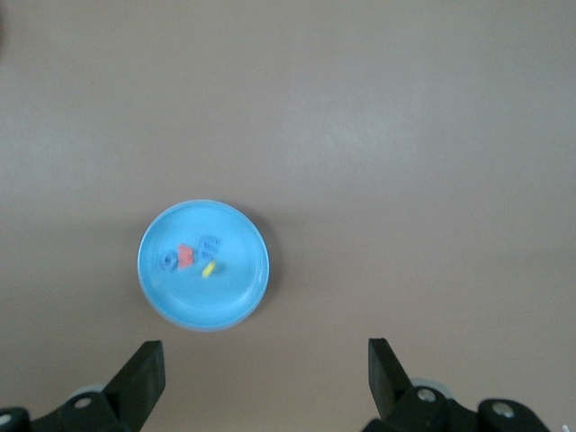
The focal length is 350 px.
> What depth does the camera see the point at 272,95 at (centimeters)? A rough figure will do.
Approx. 51 cm
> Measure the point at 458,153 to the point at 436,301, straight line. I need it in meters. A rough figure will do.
Approx. 0.23 m
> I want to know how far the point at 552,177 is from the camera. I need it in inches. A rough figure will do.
Approx. 20 in
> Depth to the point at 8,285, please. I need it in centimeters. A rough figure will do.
Approx. 56 cm
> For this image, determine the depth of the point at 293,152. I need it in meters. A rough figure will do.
Approx. 0.52 m
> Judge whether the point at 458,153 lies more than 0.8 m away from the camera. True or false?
False
